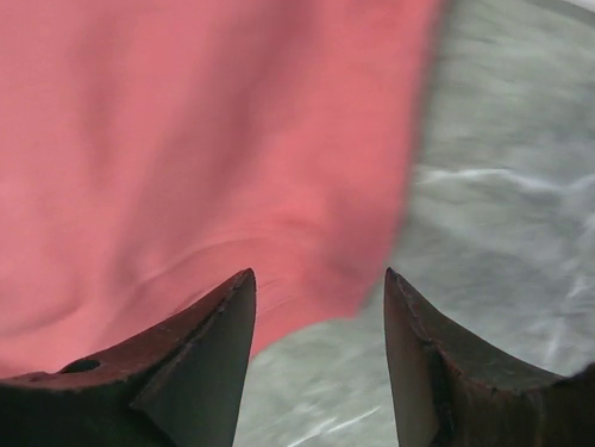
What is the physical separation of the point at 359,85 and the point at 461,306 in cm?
10.0

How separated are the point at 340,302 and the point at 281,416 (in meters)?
0.07

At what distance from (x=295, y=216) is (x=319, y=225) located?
0.41 inches

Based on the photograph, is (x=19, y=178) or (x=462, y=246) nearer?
(x=462, y=246)

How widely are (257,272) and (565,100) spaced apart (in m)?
0.14

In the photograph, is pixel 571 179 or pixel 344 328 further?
pixel 344 328

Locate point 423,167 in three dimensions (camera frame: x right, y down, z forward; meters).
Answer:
(0.048, -0.021, 0.175)

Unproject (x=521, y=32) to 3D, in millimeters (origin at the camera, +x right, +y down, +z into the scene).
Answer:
(75, -64, 151)

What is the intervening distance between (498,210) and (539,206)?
1.5 cm

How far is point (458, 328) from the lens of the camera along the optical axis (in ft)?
0.31

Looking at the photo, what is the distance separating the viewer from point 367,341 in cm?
20.9

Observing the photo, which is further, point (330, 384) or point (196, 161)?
point (330, 384)

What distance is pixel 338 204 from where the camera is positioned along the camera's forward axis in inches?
7.32

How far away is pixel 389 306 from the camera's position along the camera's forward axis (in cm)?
12.6

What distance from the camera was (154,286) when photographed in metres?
0.22

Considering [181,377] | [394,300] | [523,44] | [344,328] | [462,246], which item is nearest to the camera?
[181,377]

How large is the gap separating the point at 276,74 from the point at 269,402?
155mm

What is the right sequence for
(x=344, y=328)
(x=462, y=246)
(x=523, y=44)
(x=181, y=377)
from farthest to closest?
(x=344, y=328)
(x=462, y=246)
(x=523, y=44)
(x=181, y=377)

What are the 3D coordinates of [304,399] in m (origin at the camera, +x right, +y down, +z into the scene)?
(0.003, 0.086, 0.229)

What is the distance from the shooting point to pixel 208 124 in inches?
7.25

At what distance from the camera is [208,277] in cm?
21.1

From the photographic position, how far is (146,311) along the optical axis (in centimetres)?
22.6

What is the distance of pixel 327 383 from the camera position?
22.2cm
